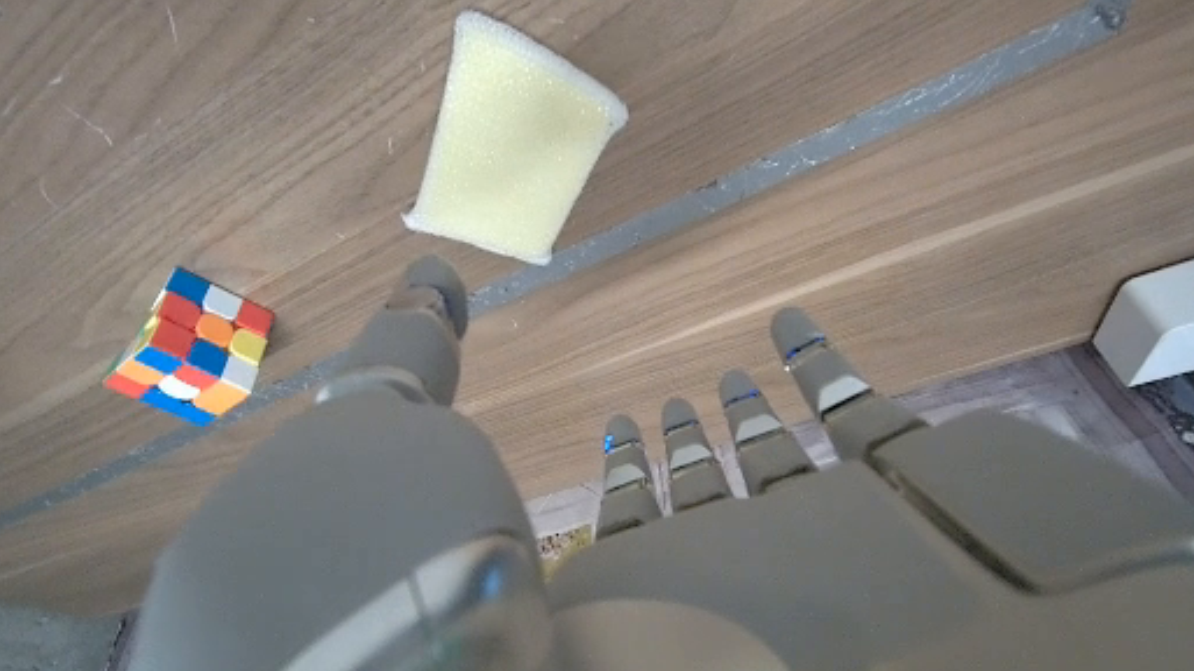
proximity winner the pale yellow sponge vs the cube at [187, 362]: pale yellow sponge
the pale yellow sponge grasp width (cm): 7.3
